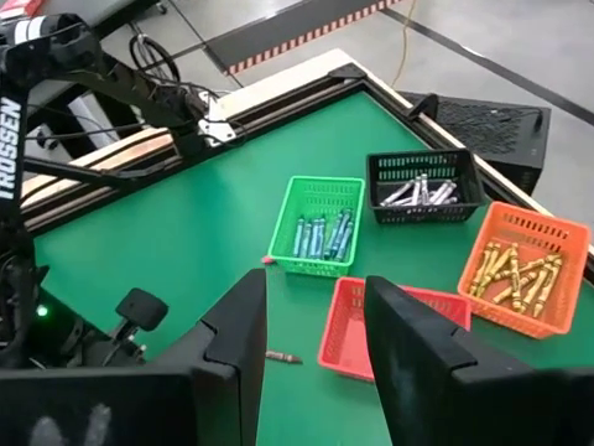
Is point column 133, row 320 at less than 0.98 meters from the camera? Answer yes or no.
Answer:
Yes
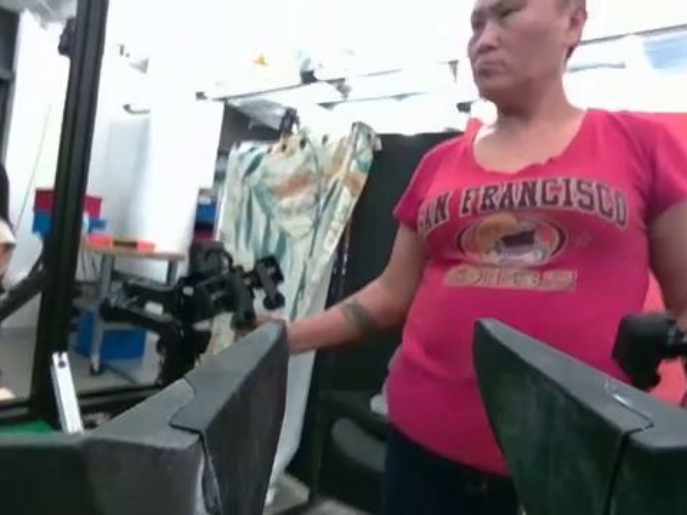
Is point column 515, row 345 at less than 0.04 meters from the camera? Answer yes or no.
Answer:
No
